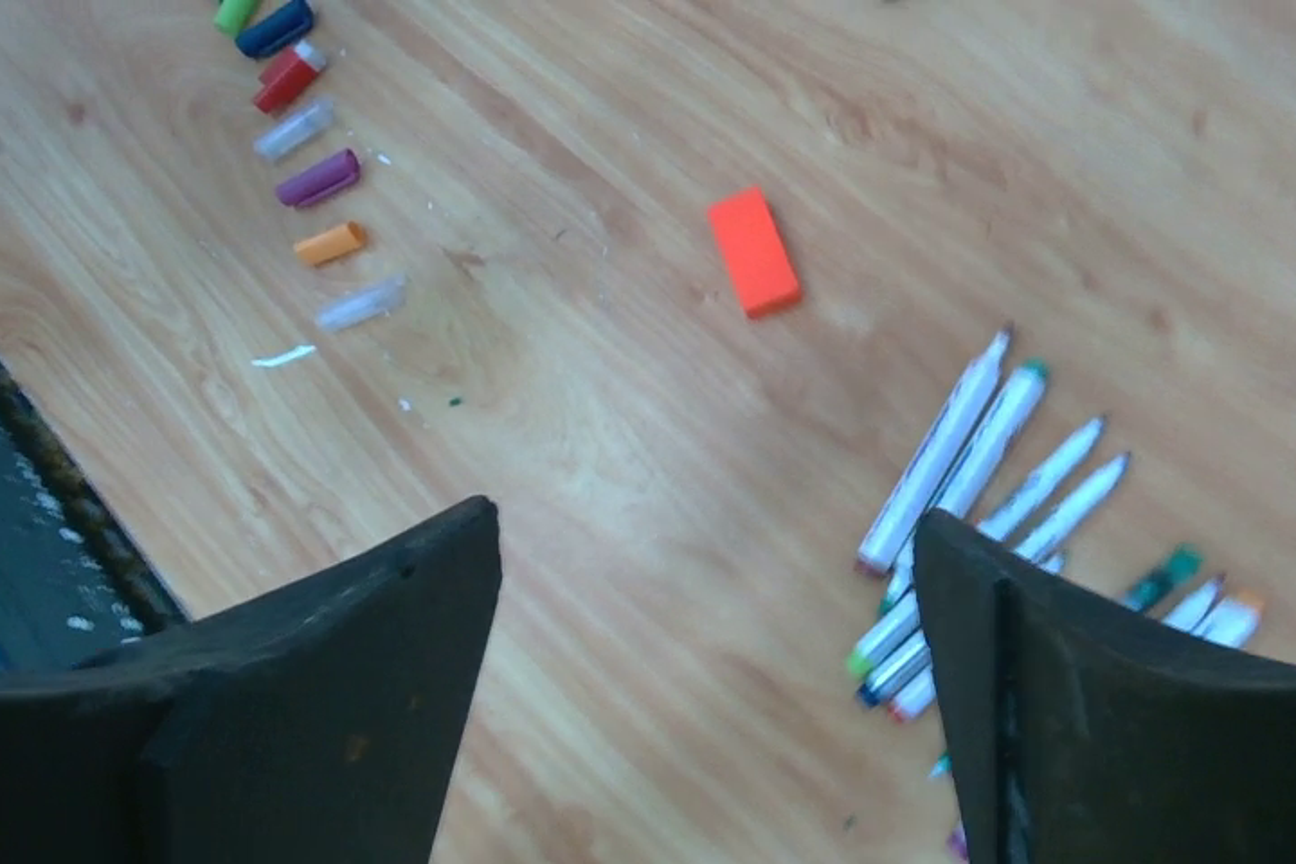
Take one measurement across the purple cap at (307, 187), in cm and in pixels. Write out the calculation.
Actual size ≈ 4.3 cm
Edges: (280, 202), (358, 161)
Apparent size = √((358 - 280)² + (202 - 161)²) = 88 px
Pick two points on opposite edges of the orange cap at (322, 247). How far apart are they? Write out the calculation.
Actual size ≈ 3.4 cm
Edges: (299, 257), (364, 231)
Apparent size = √((364 - 299)² + (257 - 231)²) = 70 px
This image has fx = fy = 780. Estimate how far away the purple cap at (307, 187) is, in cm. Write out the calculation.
Depth = focal length · actual size / apparent size = 780 · 4.3 / 88 = 38.1 cm
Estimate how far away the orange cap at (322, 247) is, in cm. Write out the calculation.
Depth = focal length · actual size / apparent size = 780 · 3.4 / 70 = 37.9 cm
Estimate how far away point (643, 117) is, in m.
0.350
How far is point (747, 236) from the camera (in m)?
0.316
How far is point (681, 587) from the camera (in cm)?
30.7
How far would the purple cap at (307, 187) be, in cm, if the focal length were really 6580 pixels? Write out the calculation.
Depth = focal length · actual size / apparent size = 6580 · 4.3 / 88 = 321.5 cm
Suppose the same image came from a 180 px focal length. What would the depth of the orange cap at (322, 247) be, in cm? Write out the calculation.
Depth = focal length · actual size / apparent size = 180 · 3.4 / 70 = 8.7 cm
